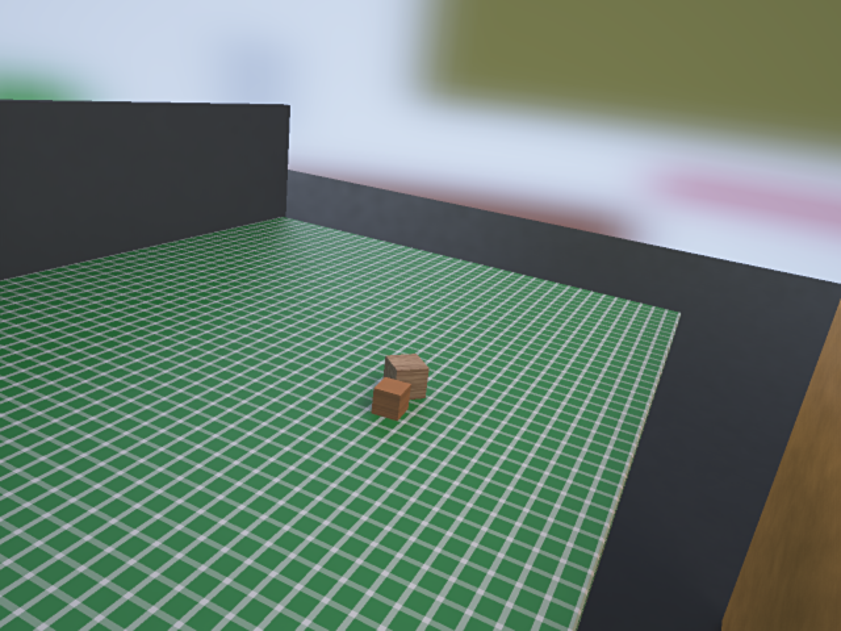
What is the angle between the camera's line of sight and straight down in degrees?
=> 69
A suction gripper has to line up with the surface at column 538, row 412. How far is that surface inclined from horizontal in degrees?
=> 0
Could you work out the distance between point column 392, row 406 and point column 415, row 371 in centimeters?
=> 6
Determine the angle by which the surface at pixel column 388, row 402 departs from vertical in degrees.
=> 0
